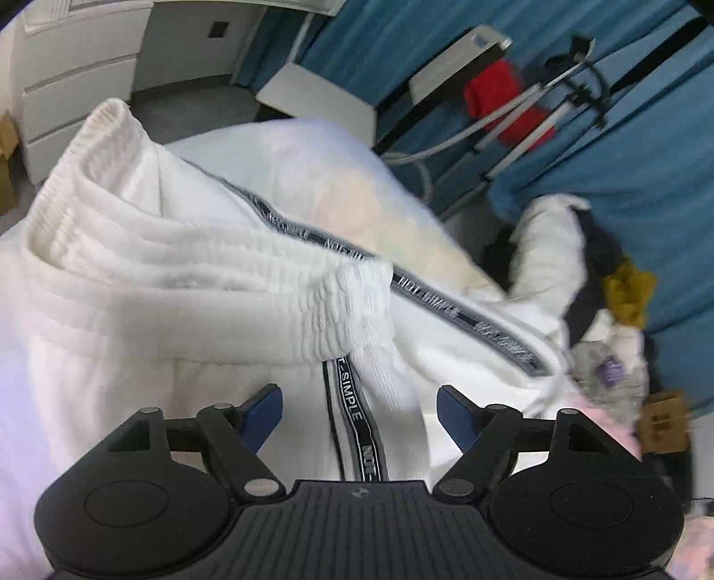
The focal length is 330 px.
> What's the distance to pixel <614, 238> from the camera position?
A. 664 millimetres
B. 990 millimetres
B
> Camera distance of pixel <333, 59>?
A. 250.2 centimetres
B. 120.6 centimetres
B
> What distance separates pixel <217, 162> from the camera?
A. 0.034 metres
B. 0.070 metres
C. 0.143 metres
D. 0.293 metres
D
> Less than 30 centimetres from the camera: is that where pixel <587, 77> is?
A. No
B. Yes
A
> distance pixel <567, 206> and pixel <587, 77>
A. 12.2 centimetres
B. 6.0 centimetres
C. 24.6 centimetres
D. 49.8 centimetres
D
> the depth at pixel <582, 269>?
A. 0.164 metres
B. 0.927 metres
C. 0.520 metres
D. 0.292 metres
B
